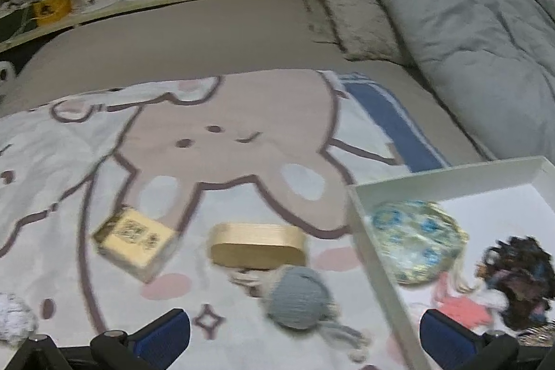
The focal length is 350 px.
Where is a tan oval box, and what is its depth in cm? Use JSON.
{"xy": [236, 245], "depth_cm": 29.9}
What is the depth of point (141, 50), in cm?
61.3
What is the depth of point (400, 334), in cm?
28.1
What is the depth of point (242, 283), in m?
0.312
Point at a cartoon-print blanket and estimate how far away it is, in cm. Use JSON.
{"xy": [262, 146], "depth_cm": 42.9}
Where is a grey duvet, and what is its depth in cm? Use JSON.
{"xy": [528, 72], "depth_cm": 46.8}
